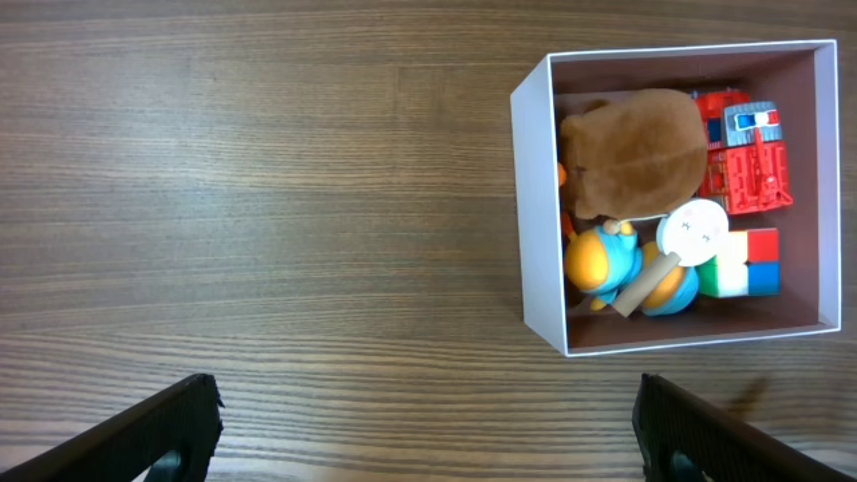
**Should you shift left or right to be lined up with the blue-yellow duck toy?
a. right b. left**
a. right

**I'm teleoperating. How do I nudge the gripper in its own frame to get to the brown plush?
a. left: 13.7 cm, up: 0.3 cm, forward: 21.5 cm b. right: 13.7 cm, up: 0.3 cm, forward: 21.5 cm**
b. right: 13.7 cm, up: 0.3 cm, forward: 21.5 cm

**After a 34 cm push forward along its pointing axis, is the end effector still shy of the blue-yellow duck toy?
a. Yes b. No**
b. No

